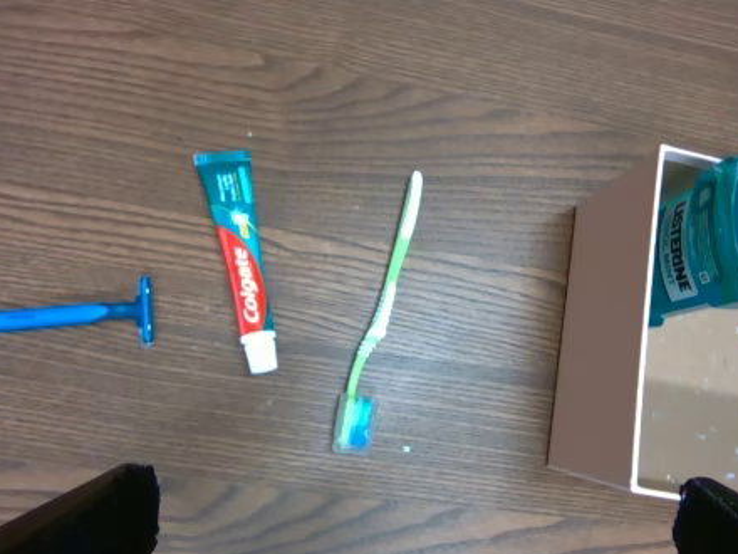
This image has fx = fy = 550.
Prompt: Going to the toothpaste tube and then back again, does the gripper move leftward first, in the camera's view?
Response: yes

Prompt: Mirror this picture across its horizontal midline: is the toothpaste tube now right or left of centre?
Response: left

